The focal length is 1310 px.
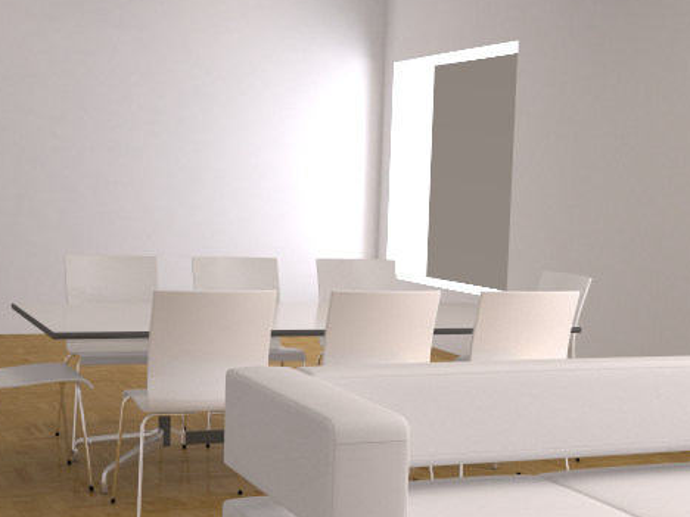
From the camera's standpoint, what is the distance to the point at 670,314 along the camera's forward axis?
25.8 feet

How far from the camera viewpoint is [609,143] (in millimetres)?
8519

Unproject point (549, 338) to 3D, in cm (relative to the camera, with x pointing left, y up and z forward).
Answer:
(-88, -34, 557)

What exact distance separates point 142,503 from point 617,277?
4.06 m

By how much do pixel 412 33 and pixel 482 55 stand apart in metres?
0.89

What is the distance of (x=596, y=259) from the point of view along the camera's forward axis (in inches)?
340

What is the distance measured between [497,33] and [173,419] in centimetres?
429

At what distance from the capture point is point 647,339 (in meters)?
8.06

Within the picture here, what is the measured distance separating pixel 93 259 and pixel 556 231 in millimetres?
3592

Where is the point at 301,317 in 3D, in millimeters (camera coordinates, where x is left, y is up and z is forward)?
(199, -274, 6065)

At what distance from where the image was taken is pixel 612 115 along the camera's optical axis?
27.9 feet

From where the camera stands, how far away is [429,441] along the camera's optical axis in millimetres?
3474

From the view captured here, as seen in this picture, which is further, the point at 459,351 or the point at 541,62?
the point at 459,351

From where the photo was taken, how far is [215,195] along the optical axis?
11.6 m

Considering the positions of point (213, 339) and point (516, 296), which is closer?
point (213, 339)

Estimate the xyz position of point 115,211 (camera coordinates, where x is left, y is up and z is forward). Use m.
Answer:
(1.93, 0.39, 11.28)

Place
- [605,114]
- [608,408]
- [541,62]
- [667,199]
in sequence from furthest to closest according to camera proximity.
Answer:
[541,62] > [605,114] > [667,199] > [608,408]

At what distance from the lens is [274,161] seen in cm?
1176

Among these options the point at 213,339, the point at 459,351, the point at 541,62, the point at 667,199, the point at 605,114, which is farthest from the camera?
the point at 459,351

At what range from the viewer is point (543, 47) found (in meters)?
9.36

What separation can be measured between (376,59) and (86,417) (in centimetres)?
571

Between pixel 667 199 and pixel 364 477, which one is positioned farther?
pixel 667 199

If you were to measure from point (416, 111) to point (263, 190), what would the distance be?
5.19 ft
